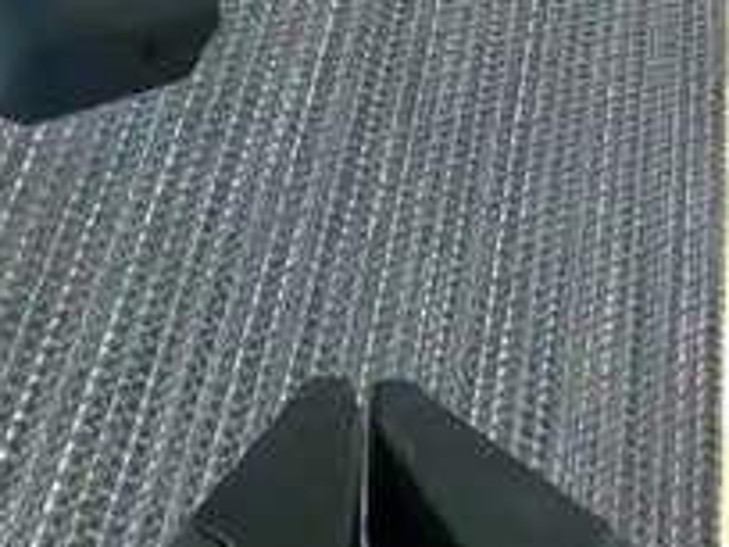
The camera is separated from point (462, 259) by 0.363 m.
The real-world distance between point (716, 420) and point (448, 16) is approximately 0.161 m.
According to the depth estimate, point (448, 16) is 0.406 m from the camera.
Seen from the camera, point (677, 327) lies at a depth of 0.393 m.
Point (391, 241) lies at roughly 0.353 m from the camera.
